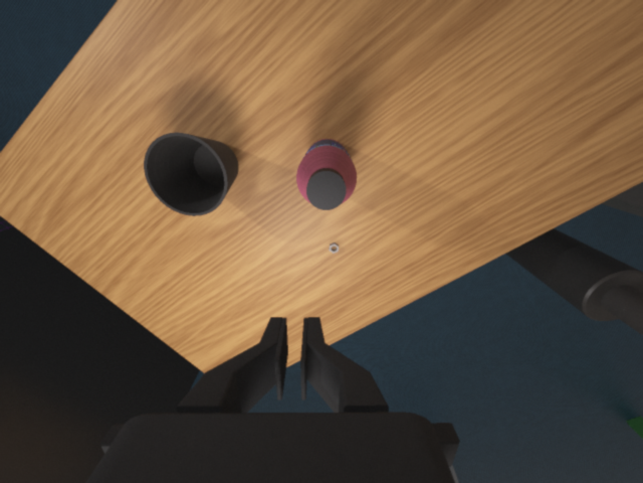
What's the camera depth reading for the cup @ (190, 172)?
=> About 13 inches
Tell me the distance from the viewpoint to the spot at pixel (357, 294).
=> About 16 inches
How far from the camera would you say the spot at pixel (39, 385) is?
=> About 18 inches
Does the bottle @ (327, 180) lie farther from the camera than the nut @ (334, 245)?
=> No
Judging from the image, how far is the cup @ (190, 172) from the nut @ (334, 245)?
=> About 8 inches
If I'm looking through this camera, how far away is the spot at pixel (531, 314)?
=> About 63 inches
does the spot at pixel (33, 334) sit further than 40 inches away from the lens
=> No
i need the depth for the spot at pixel (104, 383)
=> About 21 inches
